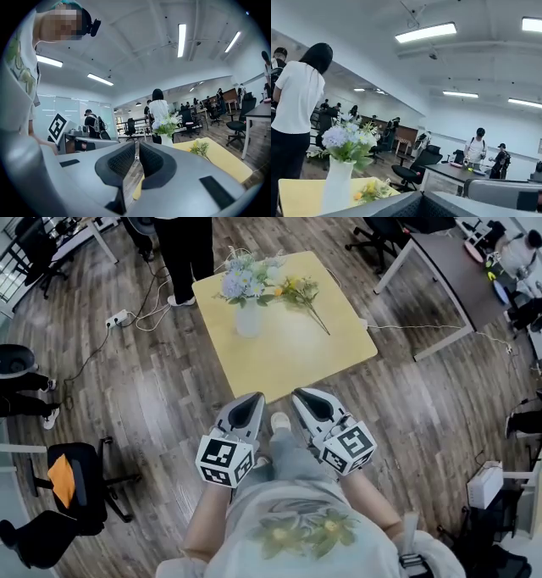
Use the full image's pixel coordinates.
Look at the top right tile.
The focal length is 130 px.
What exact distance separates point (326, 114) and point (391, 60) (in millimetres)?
2927

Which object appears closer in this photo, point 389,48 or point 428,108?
point 389,48

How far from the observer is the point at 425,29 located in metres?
2.291

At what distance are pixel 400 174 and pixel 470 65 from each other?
4.011 metres

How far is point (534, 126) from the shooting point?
13.555 feet

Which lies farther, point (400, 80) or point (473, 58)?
point (400, 80)

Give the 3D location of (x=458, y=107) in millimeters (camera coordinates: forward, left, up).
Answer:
(6068, -2575, 110)

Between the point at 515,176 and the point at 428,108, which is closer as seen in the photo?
the point at 515,176

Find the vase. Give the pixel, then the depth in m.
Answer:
(338, 184), 0.362 m

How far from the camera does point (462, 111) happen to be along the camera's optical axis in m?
5.893

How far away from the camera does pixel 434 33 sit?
7.596 feet

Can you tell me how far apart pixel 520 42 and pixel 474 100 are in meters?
3.551

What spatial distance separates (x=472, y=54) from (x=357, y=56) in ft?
10.870

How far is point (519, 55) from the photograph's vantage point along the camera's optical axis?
276.5 centimetres

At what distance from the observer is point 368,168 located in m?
3.101

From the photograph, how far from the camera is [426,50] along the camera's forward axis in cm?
406.2

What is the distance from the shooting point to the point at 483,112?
543.3 centimetres

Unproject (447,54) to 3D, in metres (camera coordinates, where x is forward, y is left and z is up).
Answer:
(3.784, -1.230, 1.700)
